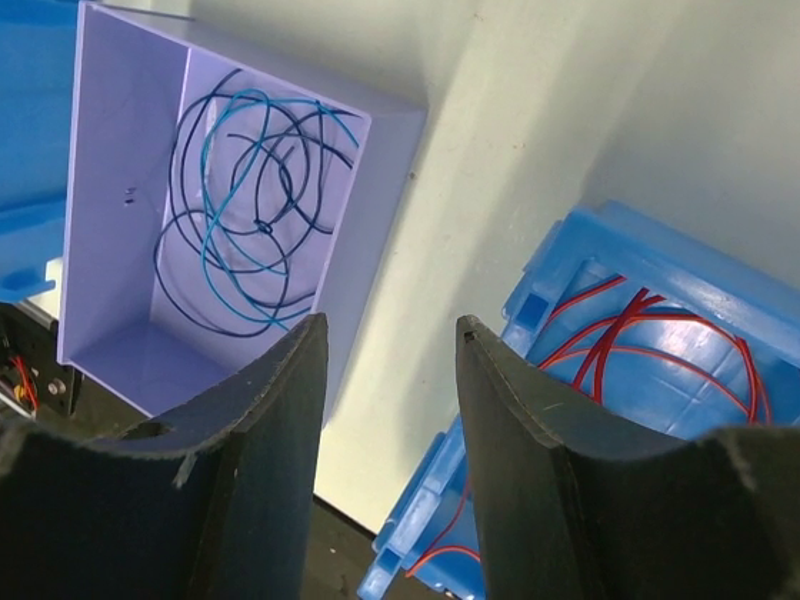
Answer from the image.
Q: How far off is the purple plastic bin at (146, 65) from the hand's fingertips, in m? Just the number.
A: 0.257
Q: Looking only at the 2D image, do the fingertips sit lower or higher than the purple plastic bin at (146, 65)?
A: lower
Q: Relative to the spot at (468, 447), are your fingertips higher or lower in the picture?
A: higher
